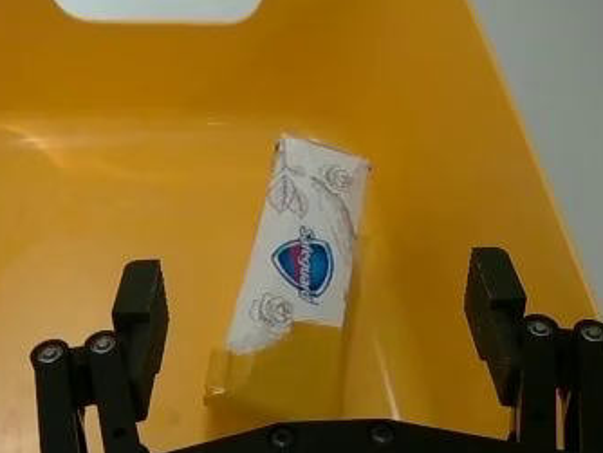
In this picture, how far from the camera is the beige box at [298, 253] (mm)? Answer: 258
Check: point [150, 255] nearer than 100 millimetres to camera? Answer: no
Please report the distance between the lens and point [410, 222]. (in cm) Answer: 29
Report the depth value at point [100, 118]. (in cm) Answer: 31
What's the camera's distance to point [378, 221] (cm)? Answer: 31
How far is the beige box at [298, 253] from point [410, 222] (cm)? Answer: 5
